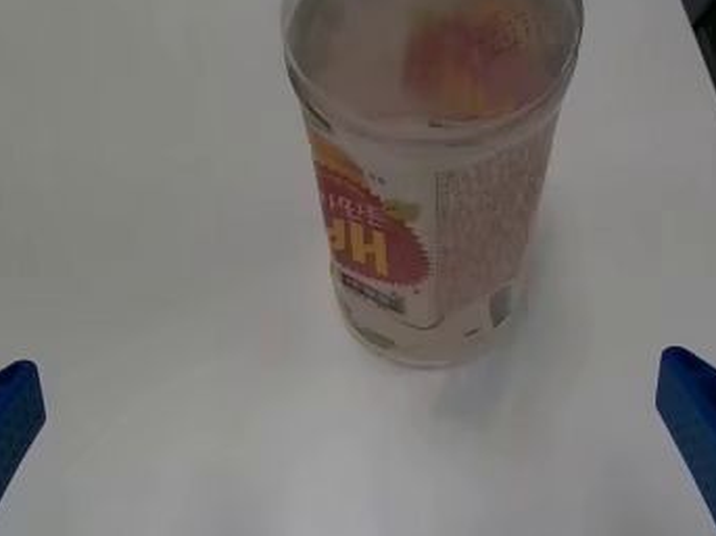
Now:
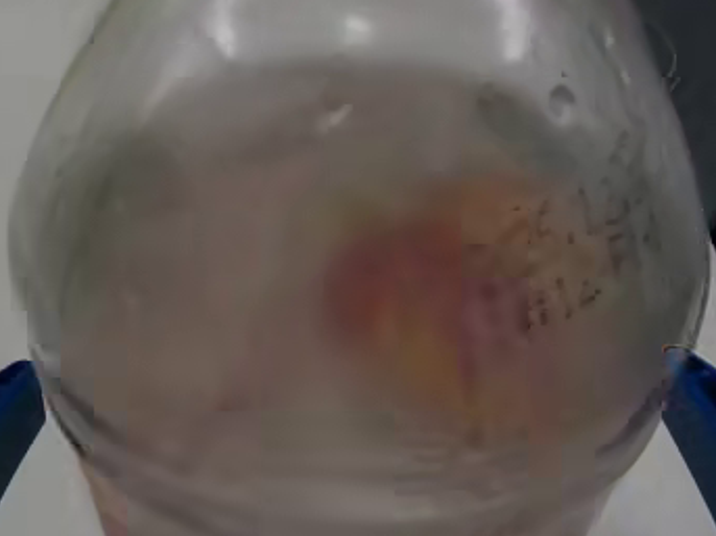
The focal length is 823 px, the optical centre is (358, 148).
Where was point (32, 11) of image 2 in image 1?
out of view
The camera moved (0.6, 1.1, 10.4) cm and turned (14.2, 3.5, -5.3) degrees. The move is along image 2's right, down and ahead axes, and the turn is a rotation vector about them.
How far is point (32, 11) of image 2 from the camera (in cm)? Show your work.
Same point in image 1: out of view, so can't triangulate
Depth by eye ≈ 37.0 cm
